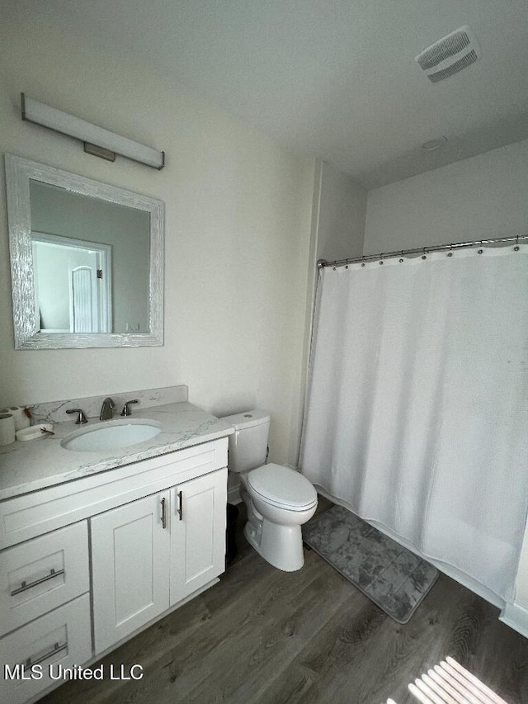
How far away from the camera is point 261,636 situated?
1193 mm

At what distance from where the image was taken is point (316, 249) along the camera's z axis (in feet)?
6.82

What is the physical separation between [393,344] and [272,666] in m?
1.63

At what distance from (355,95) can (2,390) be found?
219 centimetres

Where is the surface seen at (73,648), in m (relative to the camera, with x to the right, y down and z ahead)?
(-0.67, 1.05, 0.98)

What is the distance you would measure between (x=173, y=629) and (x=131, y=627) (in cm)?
20

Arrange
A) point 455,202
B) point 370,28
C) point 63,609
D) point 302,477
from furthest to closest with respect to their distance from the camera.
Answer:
1. point 455,202
2. point 302,477
3. point 370,28
4. point 63,609

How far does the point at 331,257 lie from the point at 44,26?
1876mm

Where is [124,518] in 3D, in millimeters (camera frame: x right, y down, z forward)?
(-523, 623, 1032)

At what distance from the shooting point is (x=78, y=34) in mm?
1175

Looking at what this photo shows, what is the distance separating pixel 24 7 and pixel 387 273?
78.8 inches

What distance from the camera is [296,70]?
1.32 m

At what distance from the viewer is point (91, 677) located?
1035 millimetres

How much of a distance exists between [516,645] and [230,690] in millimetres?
1246

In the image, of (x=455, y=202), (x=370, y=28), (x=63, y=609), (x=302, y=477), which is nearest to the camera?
(x=63, y=609)

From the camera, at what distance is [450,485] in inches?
59.1

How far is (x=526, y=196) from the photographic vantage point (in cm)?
166

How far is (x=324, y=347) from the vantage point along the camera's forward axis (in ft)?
6.86

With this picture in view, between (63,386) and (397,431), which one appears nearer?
(63,386)

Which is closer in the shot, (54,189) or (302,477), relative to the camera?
(54,189)

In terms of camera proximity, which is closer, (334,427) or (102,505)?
(102,505)

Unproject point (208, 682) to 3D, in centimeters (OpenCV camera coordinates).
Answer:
(-21, 124, 104)

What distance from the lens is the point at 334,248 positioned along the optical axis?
2.21m
